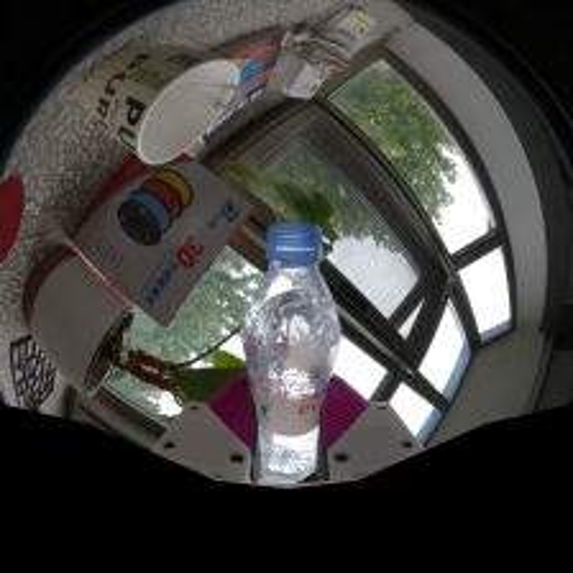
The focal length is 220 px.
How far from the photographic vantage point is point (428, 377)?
1086 millimetres

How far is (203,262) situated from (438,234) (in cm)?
105.5

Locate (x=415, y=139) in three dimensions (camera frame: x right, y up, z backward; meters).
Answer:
(0.570, 0.648, -0.698)

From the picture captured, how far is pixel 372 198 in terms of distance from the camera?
2.570 ft

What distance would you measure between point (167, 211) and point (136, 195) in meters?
0.06

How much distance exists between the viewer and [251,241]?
62.0 cm

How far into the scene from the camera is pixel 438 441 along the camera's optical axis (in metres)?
1.11

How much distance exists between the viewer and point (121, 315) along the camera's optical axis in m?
0.22

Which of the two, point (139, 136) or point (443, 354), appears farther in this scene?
point (443, 354)

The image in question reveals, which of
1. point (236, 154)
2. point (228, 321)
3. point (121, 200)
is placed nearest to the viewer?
point (121, 200)

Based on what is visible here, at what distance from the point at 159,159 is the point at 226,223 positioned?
16.8cm

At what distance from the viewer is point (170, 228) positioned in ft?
0.84

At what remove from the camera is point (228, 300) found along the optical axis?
0.64 metres

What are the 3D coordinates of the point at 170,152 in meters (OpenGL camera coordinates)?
(-0.087, 0.100, -0.127)

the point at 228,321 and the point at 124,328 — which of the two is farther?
the point at 228,321

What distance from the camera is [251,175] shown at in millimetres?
257

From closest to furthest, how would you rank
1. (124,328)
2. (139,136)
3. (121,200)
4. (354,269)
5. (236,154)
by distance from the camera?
(139,136), (121,200), (124,328), (236,154), (354,269)

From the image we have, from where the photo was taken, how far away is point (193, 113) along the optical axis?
0.425 feet

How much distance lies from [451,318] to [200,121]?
5.026 feet

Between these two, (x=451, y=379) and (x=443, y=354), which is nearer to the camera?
(x=443, y=354)

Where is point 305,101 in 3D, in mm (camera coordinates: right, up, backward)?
(65, 645, -575)

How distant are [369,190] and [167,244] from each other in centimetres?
77.3

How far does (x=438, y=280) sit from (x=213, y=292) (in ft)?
3.45
